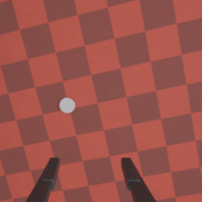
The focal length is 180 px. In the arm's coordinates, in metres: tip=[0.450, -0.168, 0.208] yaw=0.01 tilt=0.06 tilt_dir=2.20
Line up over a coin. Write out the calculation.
Coin: pixel (67, 105)
Going straight down, the gripper lands at: (93, 109)
Gap right in the image ≈ -0.035 m
Gap up in the image ≈ 0.007 m
Image right, in the arm's axes = (cos(yaw), sin(yaw)) = (cos(0.01), sin(0.01)) = (1.000, 0.010)
Image up, in the arm's axes = (-sin(yaw), cos(yaw)) = (-0.010, 1.000)
Move = gap right × image right + gap up × image up = -0.035 × (1.000, 0.010) + 0.007 × (-0.010, 1.000) = (-0.035, 0.007) m
Goal = tip + move = (0.450, -0.168) + (-0.035, 0.007) = (0.415, -0.161) m
Length of the move = √((-0.035)² + 0.007²) = 0.036 m
Lined up before the move (within 0.02 m)? 0.036 ≥ 0.02, so no
